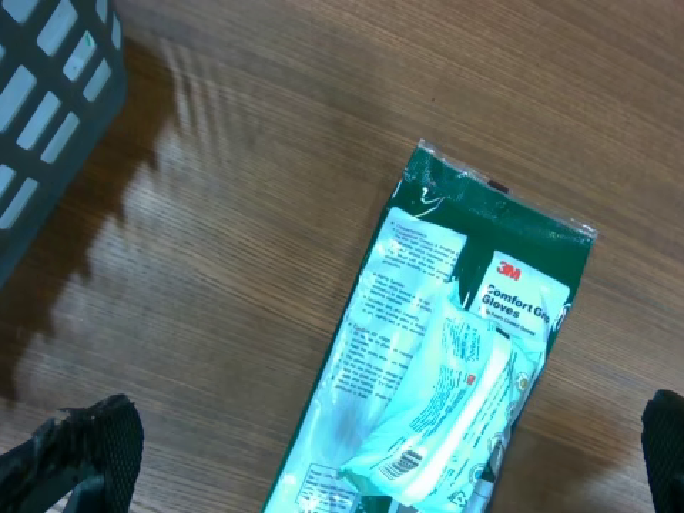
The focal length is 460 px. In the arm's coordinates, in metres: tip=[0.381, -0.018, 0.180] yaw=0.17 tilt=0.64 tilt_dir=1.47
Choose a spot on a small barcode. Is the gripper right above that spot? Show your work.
Small barcode: at (406, 463)
Where the gripper would land: (339, 361)
Error right in the picture ~ 0.034 m
Error up in the picture ~ -0.050 m
Picture right, in the arm's axes = (cos(yaw), sin(yaw)) = (cos(0.17), sin(0.17)) = (0.986, 0.169)
Picture up, in the arm's axes = (-sin(yaw), cos(yaw)) = (-0.169, 0.986)
Move = error right * picture right + error up * picture up = 0.034 * (0.986, 0.169) + (-0.050) * (-0.169, 0.986) = (0.042, -0.044) m
Target = tip + move = (0.381, -0.018) + (0.042, -0.044) = (0.423, -0.062) m
Distance to move = sqrt(0.042**2 + (-0.044)**2) = 0.061 m
Lined up (within 0.02 m)? 0.061 >= 0.02, so no
